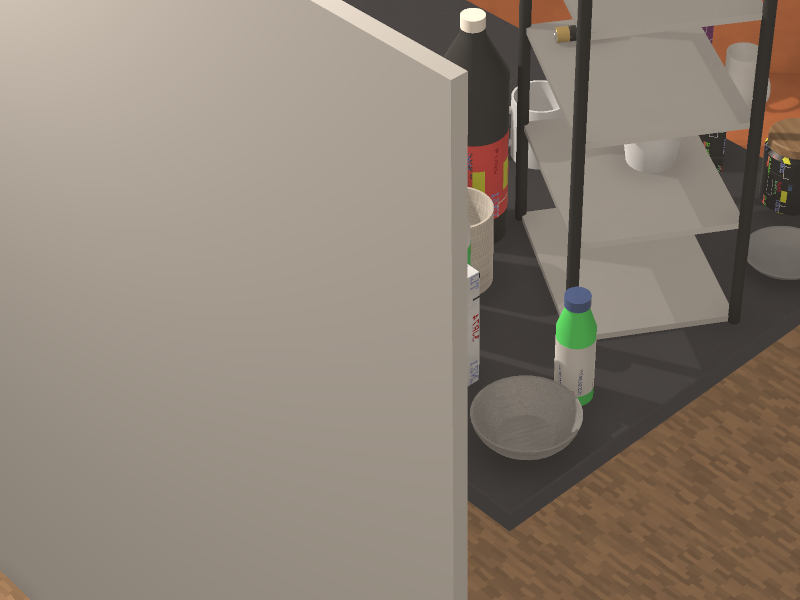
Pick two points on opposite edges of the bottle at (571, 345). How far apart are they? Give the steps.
True size ≈ 4.4 cm
Edge pixels: (555, 345), (595, 347)
Size in pixels = √((595 − 555)² + (347 − 345)²) = 40 px
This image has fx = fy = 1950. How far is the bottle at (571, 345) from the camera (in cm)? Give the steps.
Depth = focal length × true size ÷ size in pixels = 1950 × 4.4 ÷ 40 = 214.5 cm
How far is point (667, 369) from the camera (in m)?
2.246
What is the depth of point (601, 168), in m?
2.303
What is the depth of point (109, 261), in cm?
232.5
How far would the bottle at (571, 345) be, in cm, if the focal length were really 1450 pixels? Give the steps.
Depth = focal length × true size ÷ size in pixels = 1450 × 4.4 ÷ 40 = 159.5 cm
